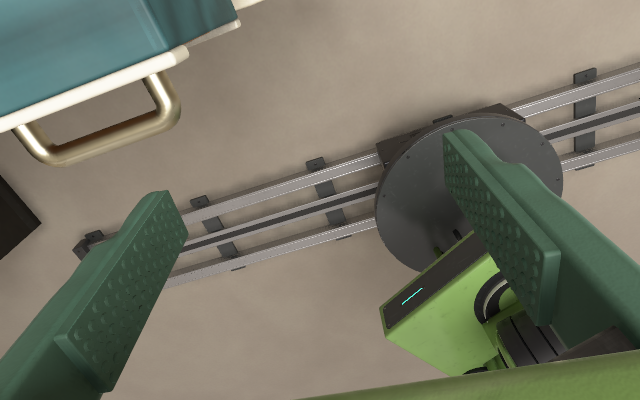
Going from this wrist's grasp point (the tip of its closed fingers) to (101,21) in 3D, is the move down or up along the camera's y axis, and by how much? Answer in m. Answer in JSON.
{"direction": "up", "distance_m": 0.065}

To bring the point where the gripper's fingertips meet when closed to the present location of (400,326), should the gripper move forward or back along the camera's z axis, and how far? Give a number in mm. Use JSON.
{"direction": "forward", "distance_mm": 544}

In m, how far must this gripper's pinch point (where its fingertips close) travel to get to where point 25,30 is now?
0.127

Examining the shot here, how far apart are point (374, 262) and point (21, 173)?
4.026ft

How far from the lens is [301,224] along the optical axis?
4.373 ft

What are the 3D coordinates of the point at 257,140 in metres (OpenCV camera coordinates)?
(-0.194, -0.185, 1.174)

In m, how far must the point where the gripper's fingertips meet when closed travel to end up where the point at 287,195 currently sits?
1.132

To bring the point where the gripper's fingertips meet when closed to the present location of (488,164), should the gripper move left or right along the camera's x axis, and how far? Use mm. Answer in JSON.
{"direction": "right", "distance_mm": 54}

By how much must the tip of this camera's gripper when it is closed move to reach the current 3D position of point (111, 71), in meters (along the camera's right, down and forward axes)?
(-0.082, -0.049, 0.012)

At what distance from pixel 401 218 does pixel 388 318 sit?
35.6 centimetres

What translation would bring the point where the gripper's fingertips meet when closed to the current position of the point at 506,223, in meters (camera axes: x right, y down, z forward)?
(0.050, 0.011, -0.055)

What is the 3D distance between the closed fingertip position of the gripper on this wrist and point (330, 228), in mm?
1167

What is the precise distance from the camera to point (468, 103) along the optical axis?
1.130 m

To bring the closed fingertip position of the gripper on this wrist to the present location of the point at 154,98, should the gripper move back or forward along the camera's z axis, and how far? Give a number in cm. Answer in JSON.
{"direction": "forward", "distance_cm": 9.6}

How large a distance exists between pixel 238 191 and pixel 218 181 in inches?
2.85

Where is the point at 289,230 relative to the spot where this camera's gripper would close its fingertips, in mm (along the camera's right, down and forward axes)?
(-104, 114, 1199)

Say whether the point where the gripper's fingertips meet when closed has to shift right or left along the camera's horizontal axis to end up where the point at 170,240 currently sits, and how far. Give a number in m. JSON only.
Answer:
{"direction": "left", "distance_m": 0.050}

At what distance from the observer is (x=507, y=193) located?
9.6 cm

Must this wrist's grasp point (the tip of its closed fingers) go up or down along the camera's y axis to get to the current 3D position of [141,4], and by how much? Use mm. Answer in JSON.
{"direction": "up", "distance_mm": 70}

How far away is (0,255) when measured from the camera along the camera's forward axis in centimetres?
113.6
